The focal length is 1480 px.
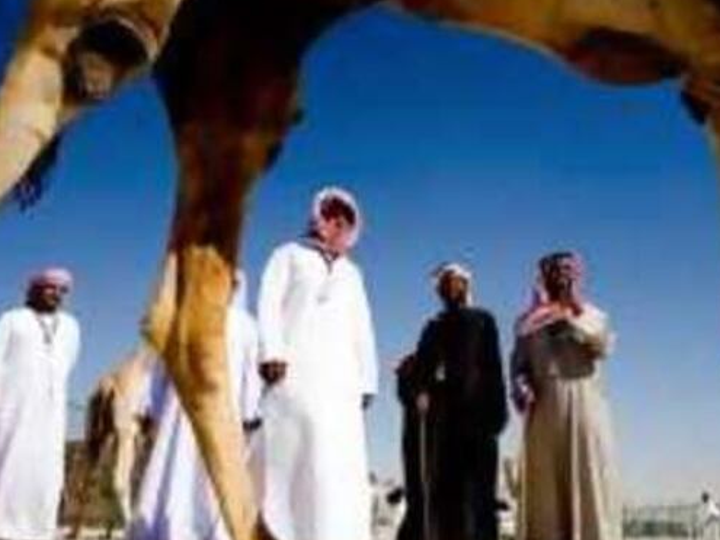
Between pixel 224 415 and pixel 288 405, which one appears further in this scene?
pixel 288 405

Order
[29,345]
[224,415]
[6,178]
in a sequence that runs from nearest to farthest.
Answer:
[6,178] → [224,415] → [29,345]

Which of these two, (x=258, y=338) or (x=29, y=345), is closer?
(x=258, y=338)

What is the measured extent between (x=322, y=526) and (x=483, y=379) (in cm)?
228

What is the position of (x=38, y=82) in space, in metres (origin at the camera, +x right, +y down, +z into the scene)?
(-0.89, -0.52, 4.16)

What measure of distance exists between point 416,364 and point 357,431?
180cm

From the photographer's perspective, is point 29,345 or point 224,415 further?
point 29,345

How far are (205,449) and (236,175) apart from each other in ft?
3.14

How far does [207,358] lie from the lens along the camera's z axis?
4806 mm

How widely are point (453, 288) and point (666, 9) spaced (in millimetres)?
6928

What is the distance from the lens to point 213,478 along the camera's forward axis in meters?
4.67

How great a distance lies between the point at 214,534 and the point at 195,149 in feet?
17.2

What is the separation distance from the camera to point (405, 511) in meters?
10.7

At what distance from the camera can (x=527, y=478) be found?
998 centimetres

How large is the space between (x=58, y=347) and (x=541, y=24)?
334 inches

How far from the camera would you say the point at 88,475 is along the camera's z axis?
1680cm

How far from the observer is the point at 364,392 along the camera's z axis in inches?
379

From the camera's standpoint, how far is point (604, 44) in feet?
14.8

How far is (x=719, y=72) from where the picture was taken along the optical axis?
14.3 ft

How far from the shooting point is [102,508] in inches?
805

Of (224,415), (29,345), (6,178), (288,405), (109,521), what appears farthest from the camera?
(109,521)

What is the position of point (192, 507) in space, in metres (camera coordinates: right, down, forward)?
(-1.11, 1.58, 9.90)

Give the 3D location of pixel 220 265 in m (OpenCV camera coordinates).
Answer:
(-0.47, -0.01, 4.97)
